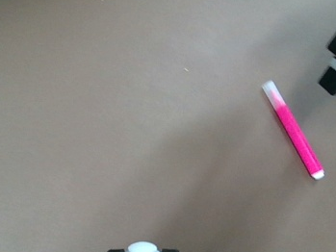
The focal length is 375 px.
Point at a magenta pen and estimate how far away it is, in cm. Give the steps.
Position in the image: (295, 132)
Opposite edges: (266, 82), (320, 178)
Size in the image = √((320 − 266)² + (178 − 82)²) = 110 px
Real size ≈ 13.4 cm
Distance from the camera = focal length × real size ÷ size in the image = 375 × 13.4 ÷ 110 = 45.7 cm
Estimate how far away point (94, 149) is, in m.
0.358
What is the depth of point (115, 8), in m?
0.438
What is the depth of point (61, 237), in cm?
31.5
